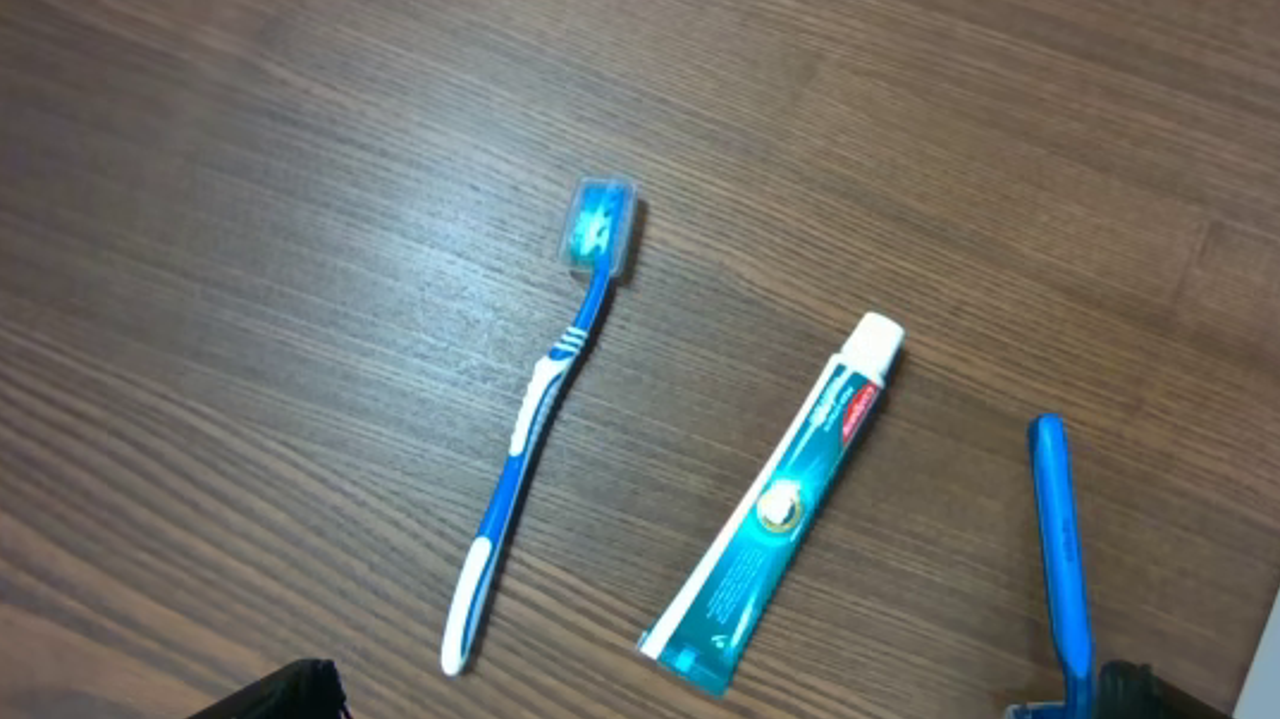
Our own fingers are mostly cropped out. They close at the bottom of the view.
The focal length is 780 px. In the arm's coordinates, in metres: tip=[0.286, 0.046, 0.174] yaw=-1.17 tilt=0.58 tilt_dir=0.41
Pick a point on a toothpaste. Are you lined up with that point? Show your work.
Toothpaste: at (696, 638)
Going straight down, the gripper lands at: (717, 587)
Error right in the image ≈ -0.008 m
Error up in the image ≈ -0.018 m
Image right, in the arm's axes = (cos(yaw), sin(yaw)) = (cos(-1.17), sin(-1.17)) = (0.390, -0.921)
Image up, in the arm's axes = (-sin(yaw), cos(yaw)) = (0.921, 0.390)
Move = error right × image right + error up × image up = -0.008 × (0.390, -0.921) + (-0.018) × (0.921, 0.390) = (-0.020, 0.000) m
New position = tip + move = (0.286, 0.046) + (-0.020, 0.000) = (0.266, 0.046) m
Distance to move = √((-0.020)² + 0.000²) = 0.02000 m
Lined up (within 0.02 m)? 0.02000 ≥ 0.02, so no
